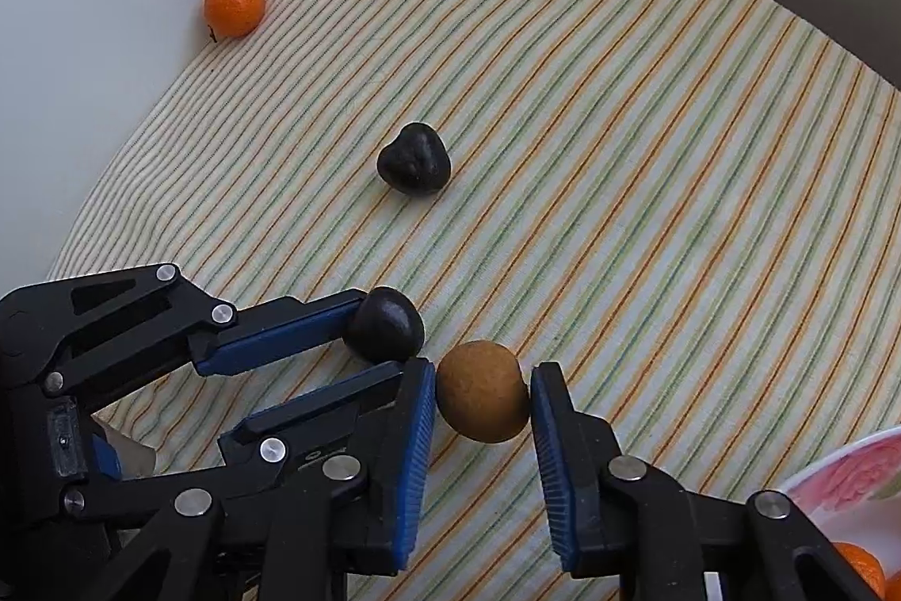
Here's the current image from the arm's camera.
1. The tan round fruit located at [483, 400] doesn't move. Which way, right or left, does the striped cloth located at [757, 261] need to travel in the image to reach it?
left
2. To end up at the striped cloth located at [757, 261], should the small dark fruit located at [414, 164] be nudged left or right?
right
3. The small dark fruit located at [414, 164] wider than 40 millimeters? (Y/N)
N
